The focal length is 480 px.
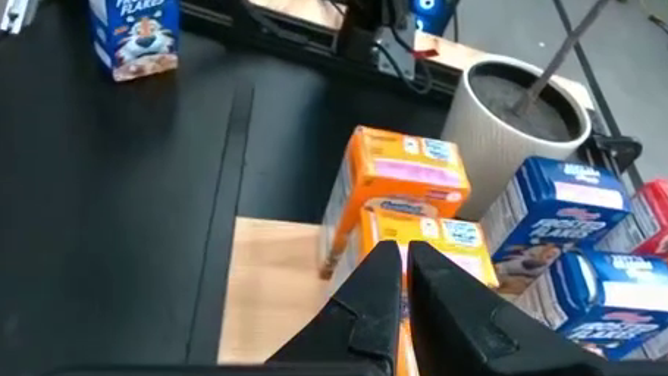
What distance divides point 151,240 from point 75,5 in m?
0.362

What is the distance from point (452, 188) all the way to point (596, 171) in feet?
0.404

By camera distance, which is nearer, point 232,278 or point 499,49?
point 232,278

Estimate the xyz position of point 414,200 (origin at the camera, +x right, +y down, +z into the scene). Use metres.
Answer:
(0.051, 0.008, 0.299)

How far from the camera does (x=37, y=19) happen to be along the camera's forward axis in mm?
560

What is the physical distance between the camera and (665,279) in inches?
10.67

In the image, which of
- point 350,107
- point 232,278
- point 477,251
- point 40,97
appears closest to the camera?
point 477,251

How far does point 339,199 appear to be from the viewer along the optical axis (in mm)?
320

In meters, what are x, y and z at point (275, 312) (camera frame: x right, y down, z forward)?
(-0.041, 0.088, 0.342)

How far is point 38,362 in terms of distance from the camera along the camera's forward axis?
1.078 ft

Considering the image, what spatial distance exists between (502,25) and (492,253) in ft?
9.461

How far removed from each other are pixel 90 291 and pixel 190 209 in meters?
0.105

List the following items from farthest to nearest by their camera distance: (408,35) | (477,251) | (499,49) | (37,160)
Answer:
(499,49)
(408,35)
(37,160)
(477,251)

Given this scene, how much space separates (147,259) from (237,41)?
1.106ft

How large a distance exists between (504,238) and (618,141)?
415 millimetres

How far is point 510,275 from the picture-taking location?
1.224 ft

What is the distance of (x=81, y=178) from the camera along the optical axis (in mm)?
432

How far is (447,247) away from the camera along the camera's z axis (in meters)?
0.250

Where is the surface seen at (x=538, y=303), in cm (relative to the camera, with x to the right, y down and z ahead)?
(12.9, 7.3, 29.3)

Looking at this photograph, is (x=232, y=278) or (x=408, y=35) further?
(x=408, y=35)

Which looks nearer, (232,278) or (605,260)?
(605,260)

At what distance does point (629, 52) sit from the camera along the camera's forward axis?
3081mm

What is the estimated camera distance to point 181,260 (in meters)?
0.401
